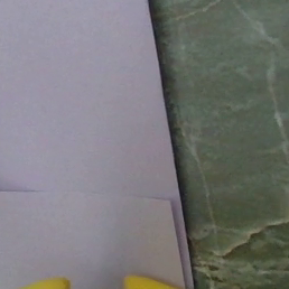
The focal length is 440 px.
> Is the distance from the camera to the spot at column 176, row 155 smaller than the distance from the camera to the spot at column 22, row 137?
Yes
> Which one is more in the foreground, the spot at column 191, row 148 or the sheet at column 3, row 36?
The spot at column 191, row 148
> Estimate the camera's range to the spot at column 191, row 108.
82mm
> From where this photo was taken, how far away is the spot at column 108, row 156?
93mm
